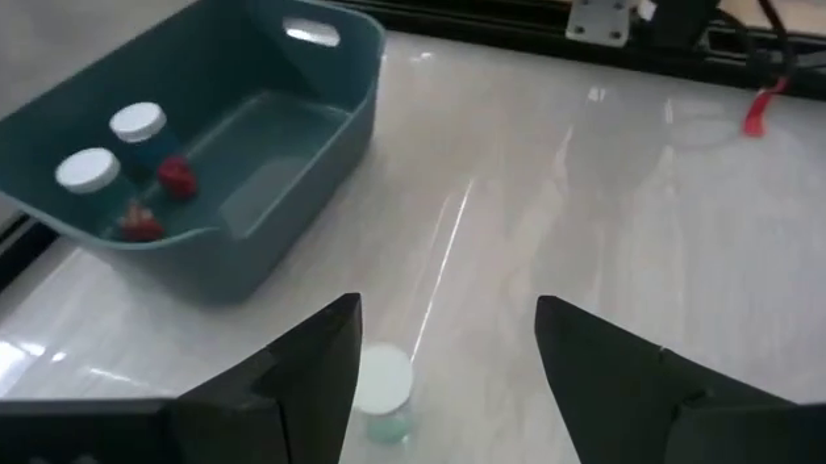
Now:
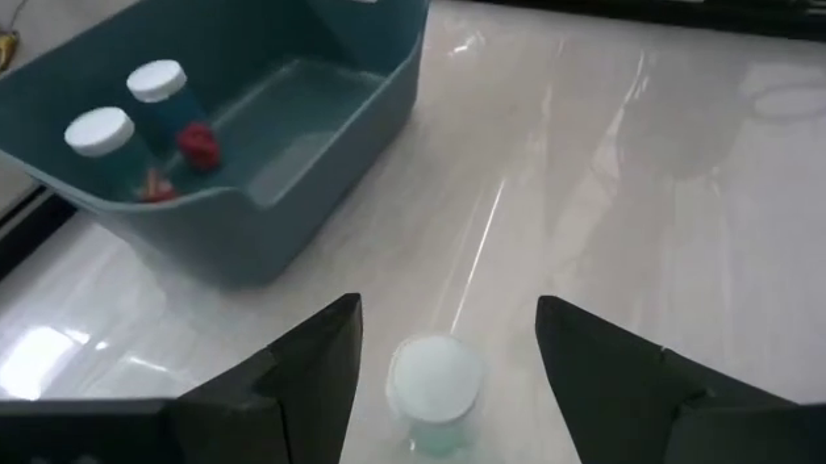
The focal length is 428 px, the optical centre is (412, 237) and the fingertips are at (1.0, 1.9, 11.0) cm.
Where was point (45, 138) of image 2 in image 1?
[37, 178]
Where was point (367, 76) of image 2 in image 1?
[330, 110]
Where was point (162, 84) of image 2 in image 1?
[144, 126]
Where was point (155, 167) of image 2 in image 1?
[135, 197]
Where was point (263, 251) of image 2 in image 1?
[239, 275]
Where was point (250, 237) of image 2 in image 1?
[228, 264]
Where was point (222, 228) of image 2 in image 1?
[205, 259]
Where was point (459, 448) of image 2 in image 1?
[407, 439]
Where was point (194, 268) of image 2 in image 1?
[176, 291]
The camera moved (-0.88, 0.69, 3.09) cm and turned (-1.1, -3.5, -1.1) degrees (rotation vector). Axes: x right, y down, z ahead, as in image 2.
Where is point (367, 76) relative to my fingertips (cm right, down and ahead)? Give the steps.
Match in image 1: (330, 110)
Lens distortion: small
With the camera's turn undone = (330, 110) rotated by (1.1, 3.5, 1.1) degrees = (359, 101)
Parallax in y = 101 − 76 = 25 px
Pixels from centre = 101 − 237 = -136 px
Depth = (focal length × move down − pixels from centre × move ahead) ÷ parallax = (428 × 0.69 − (-136) × 3.09) ÷ 25 = (295.32 − (-420.24)) ÷ 25 = 715.56 ÷ 25 = 28.6 cm
Right of the camera = (x − centre x) × depth ÷ focal length = (367 − 412) × 28.6 ÷ 428 = -3.0 cm
Down from the camera = (y − centre y) × depth ÷ focal length = (76 − 237) × 28.6 ÷ 428 = -10.8 cm
Offset = (right, down, depth) − fingertips = (-3.0, -10.8, 28.6) − (1.0, 1.9, 11.0) = (-4.0, -12.7, 17.6) cm
Would closing now pinch that exact spot? no
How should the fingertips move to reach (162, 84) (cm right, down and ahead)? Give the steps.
Match in image 1: (144, 126)
Lens distortion: small
With the camera's turn undone = (144, 126) rotated by (1.1, 3.5, 1.1) degrees = (180, 117)
Parallax in y = 117 − 84 = 33 px
Pixels from centre = 117 − 237 = -120 px
Depth = (focal length × move down − pixels from centre × move ahead) ÷ parallax = (428 × 0.69 − (-120) × 3.09) ÷ 33 = (295.32 − (-370.8)) ÷ 33 = 666.12 ÷ 33 = 20.2 cm
Right of the camera ≈ -12.0 cm
Down from the camera ≈ -7.3 cm
Offset = (right, down, depth) − fingertips = (-12.0, -7.3, 20.2) − (1.0, 1.9, 11.0) = (-13.0, -9.2, 9.2) cm
Would closing now pinch that exact spot? no
